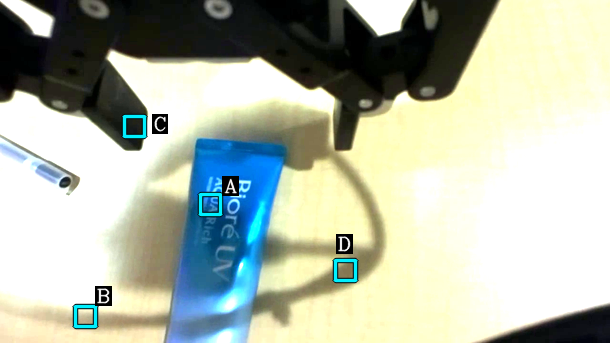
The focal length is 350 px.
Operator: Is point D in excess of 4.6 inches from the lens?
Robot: yep
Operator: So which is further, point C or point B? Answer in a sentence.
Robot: Point B is the more distant one.
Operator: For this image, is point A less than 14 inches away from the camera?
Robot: yep
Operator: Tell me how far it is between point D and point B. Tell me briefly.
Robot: Best guess: 6.3 inches.
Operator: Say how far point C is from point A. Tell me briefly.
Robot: 2.3 inches
